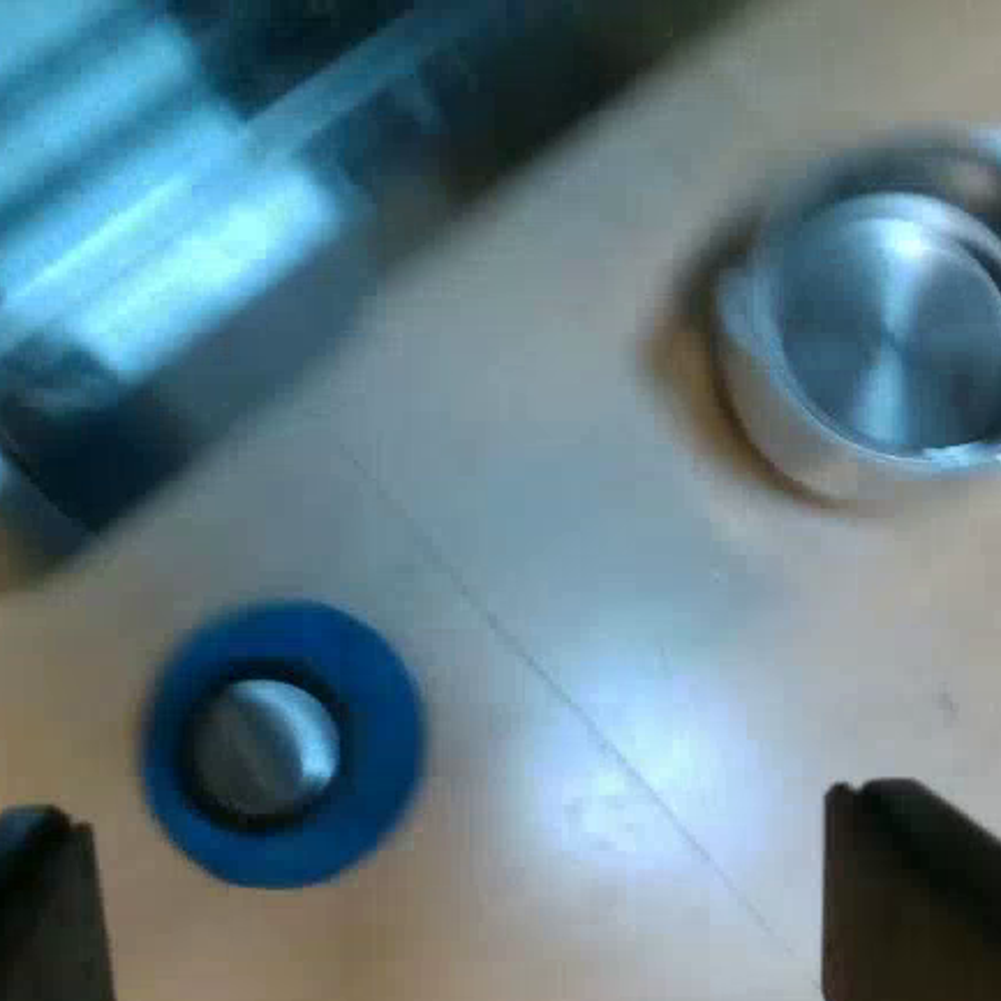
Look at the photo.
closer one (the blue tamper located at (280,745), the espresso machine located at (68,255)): The espresso machine.
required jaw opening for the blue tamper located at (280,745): 5.0 cm.
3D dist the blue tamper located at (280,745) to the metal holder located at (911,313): 13.7 cm.
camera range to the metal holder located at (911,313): 25.2 cm.
